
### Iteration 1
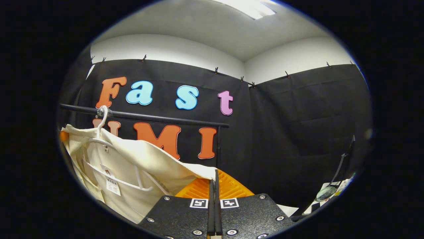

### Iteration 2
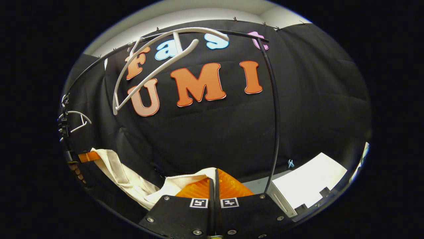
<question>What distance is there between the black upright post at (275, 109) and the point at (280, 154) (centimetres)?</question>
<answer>92.5 centimetres</answer>
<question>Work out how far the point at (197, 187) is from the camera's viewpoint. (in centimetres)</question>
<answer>9.1 centimetres</answer>
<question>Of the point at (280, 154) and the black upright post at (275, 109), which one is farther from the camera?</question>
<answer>the point at (280, 154)</answer>
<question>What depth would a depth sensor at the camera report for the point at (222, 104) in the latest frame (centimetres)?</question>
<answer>74.5 centimetres</answer>
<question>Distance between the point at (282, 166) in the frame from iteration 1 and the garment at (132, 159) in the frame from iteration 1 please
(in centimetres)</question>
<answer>112.6 centimetres</answer>
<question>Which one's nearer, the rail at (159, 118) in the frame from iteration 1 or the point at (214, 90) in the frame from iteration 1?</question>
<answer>the rail at (159, 118) in the frame from iteration 1</answer>
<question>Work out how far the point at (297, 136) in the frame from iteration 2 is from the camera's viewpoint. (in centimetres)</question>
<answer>87.6 centimetres</answer>
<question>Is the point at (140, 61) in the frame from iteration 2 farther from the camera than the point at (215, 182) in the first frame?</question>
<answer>yes</answer>
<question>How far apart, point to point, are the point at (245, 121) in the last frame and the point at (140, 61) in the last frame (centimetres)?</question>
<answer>107.5 centimetres</answer>
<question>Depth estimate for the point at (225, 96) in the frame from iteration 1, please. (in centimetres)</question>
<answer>107.9 centimetres</answer>
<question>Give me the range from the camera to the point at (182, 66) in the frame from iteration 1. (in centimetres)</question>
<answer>90.1 centimetres</answer>
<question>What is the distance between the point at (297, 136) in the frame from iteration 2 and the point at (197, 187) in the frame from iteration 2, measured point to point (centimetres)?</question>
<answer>122.9 centimetres</answer>
